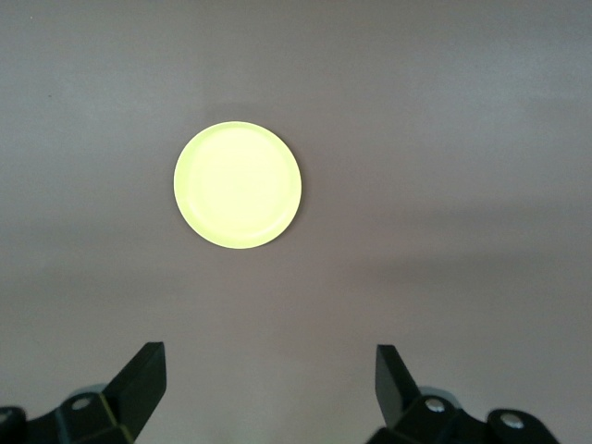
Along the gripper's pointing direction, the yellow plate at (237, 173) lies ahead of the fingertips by 0.374 metres.
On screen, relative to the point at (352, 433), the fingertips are higher.
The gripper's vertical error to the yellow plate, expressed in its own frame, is 0.090 metres up.
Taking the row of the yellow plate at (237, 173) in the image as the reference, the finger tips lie below it.
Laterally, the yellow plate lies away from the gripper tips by 0.075 metres left.
